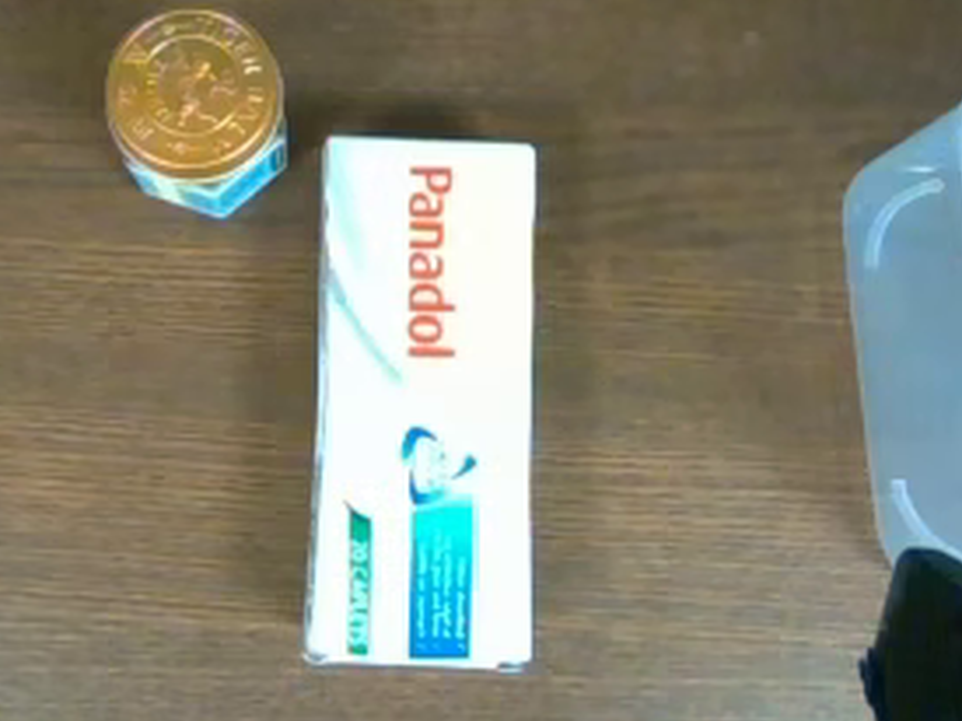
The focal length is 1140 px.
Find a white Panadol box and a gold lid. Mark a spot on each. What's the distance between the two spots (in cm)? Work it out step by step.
White Panadol box: pixel (421, 551), depth ≈ 25.3 cm
Gold lid: pixel (197, 92), depth ≈ 25.3 cm
Offset in the image plane ≈ 11.3 cm
Depth offset = 25.3 - 25.3 = 0.0 cm
Distance = √(offset in the image plane² + depth offset²) = √(11.3² + 0.0²) = 11.3 cm
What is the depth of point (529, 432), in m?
0.260
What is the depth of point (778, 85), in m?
0.310
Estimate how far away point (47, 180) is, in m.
0.301
